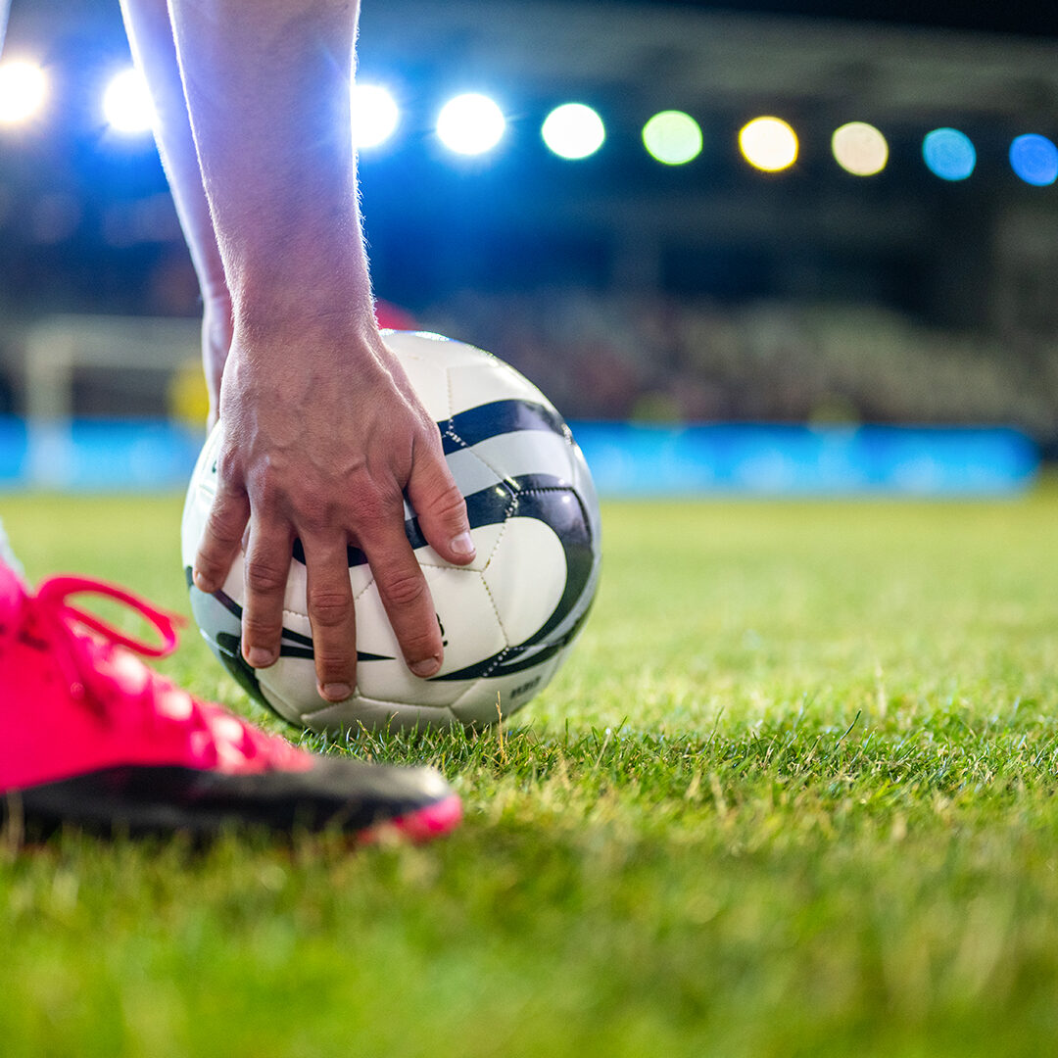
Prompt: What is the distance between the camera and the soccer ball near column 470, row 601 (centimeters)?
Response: Somewhere near 91.8 centimeters.

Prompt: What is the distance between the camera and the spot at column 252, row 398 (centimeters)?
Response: Somewhere near 79.6 centimeters.

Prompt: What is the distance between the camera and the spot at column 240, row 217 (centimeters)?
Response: Somewhere near 78.7 centimeters.

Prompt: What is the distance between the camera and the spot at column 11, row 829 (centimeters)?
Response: Somewhere near 70.5 centimeters.

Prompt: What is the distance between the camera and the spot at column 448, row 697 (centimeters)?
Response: Somewhere near 93.6 centimeters.

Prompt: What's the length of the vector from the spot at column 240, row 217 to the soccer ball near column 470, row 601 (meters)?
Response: That's roughly 0.239 meters.

